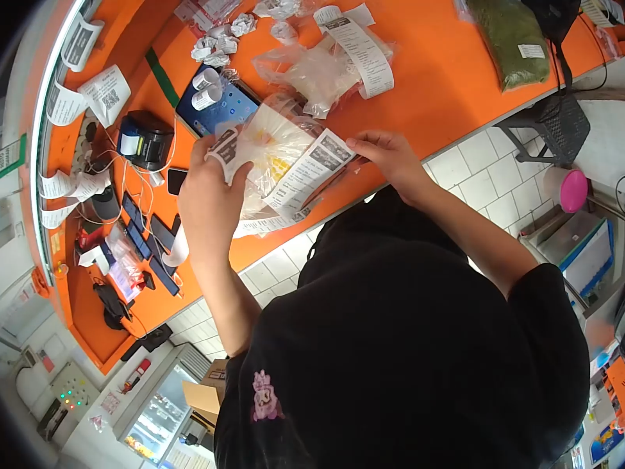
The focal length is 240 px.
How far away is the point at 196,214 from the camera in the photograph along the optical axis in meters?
0.233

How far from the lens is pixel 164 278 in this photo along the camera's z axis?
2.494 ft

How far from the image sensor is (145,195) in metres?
0.632

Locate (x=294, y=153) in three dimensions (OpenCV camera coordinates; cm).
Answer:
(-2.5, -11.0, 31.5)

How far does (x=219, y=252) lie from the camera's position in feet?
0.819

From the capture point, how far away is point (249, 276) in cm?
163.3

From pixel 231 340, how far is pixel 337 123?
39.1 cm

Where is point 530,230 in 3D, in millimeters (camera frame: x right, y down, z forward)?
(1313, -23, 1007)

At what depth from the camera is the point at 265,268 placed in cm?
161.3

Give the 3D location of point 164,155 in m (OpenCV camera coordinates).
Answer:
(-0.421, -0.220, 0.557)

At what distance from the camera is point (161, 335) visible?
2.334 metres

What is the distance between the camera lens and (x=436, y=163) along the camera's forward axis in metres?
1.079

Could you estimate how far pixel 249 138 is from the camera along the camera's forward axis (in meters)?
0.295
